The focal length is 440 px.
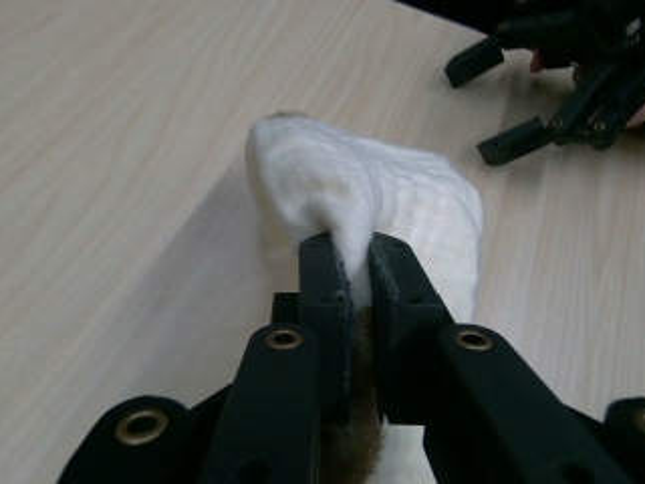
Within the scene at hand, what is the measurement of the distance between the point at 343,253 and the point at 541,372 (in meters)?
0.185

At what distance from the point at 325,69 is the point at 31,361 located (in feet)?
0.884

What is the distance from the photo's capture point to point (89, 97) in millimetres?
283

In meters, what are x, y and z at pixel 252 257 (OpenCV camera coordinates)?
(-0.039, 0.008, 0.241)

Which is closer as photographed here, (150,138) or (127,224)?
(127,224)

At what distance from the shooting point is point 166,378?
0.661ft

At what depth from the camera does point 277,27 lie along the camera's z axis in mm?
352

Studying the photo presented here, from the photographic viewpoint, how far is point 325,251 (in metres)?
0.096

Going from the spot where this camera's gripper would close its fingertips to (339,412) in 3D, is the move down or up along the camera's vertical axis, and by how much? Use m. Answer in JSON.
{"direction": "down", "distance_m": 0.025}

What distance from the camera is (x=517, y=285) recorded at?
0.845ft

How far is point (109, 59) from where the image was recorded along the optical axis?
0.998ft

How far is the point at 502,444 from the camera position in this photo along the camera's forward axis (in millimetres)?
51

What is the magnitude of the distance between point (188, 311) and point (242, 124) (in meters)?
0.136

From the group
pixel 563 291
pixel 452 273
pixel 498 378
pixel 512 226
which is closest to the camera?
pixel 498 378

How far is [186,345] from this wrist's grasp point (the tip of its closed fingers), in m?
0.130

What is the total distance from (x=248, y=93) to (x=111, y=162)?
10.6 cm

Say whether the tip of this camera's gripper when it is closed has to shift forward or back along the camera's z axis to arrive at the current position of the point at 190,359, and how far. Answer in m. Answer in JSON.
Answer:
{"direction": "forward", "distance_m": 0.095}

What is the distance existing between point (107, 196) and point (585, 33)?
301 mm

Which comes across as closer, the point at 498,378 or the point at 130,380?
the point at 498,378

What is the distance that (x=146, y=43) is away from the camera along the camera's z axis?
319 millimetres

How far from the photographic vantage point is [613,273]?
272mm

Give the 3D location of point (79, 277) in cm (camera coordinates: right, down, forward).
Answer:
(-12.5, 1.8, 22.0)

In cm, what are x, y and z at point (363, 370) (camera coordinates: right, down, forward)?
(0.8, 2.6, 9.0)

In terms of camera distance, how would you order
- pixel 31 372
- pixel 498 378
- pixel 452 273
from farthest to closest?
pixel 31 372 > pixel 452 273 > pixel 498 378

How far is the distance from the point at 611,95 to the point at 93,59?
1.100 ft

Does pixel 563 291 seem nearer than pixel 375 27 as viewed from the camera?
Yes

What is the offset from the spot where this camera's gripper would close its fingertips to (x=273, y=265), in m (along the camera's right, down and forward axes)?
(-0.035, 0.006, 0.126)
